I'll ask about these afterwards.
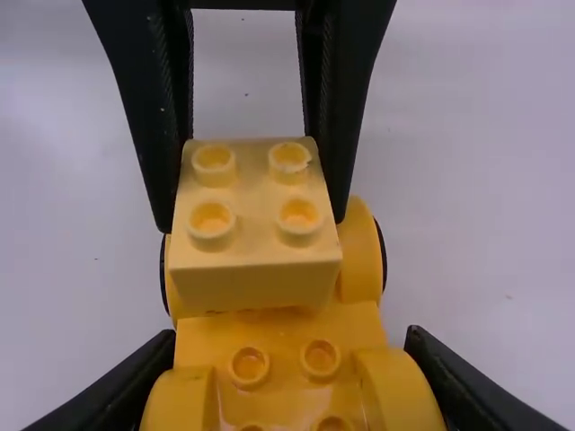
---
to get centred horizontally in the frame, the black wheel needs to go left.
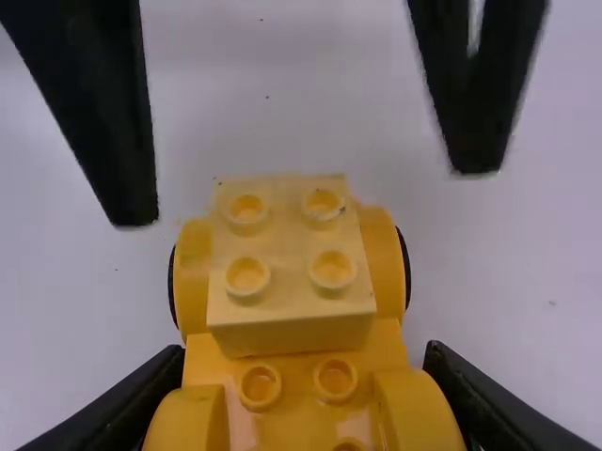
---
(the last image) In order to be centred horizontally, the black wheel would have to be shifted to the left.
